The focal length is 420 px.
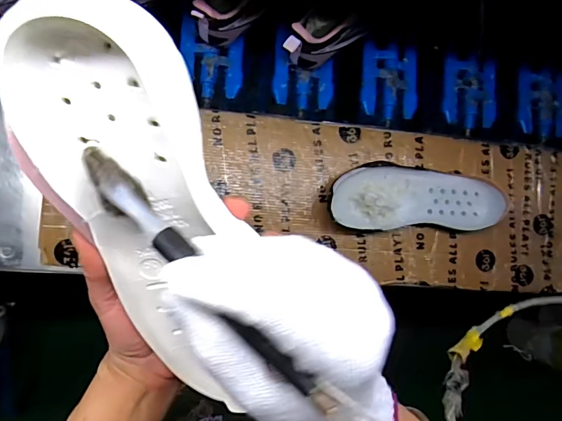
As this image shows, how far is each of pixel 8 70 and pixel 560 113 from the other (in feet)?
2.50

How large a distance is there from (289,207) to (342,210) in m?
0.08

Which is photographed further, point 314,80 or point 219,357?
point 314,80

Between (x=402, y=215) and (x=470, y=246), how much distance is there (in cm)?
11.7

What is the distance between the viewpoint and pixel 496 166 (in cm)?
63.3

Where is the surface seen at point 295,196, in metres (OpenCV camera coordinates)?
(0.021, -0.020, 0.595)

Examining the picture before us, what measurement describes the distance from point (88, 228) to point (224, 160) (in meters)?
0.37

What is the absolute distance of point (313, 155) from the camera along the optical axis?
59.1cm

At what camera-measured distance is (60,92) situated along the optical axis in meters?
0.20

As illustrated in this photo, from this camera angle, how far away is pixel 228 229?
0.23m

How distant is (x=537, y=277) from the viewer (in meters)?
0.63

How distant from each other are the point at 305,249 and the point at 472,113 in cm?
54.6

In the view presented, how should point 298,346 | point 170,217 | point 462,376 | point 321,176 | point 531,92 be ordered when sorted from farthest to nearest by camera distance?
point 531,92
point 321,176
point 462,376
point 170,217
point 298,346

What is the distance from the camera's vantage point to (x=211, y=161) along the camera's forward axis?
1.918ft

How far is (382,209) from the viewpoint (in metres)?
0.57

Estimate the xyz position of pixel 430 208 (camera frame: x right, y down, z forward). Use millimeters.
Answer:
(218, -4, 603)

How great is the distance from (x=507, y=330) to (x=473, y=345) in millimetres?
453

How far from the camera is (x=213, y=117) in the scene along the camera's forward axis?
57.9 centimetres

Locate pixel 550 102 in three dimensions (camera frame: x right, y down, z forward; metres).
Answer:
(0.438, -0.177, 0.669)

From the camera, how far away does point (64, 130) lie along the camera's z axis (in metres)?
0.20

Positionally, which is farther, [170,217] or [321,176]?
[321,176]

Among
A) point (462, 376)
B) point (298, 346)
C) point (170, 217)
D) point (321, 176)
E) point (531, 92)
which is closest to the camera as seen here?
point (298, 346)

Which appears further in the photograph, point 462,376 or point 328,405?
point 462,376
